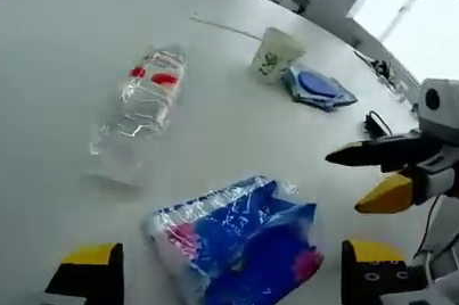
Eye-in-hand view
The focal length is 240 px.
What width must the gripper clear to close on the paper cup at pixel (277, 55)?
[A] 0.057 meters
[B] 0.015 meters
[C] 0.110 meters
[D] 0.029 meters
A
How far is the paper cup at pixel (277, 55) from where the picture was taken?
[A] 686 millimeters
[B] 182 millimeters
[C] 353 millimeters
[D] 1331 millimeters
C
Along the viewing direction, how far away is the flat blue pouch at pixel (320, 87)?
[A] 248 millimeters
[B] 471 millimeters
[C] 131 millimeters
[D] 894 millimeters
B
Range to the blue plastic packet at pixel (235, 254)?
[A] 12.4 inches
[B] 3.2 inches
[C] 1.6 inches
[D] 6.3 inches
D
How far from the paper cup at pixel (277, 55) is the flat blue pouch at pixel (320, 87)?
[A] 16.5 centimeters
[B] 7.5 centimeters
A
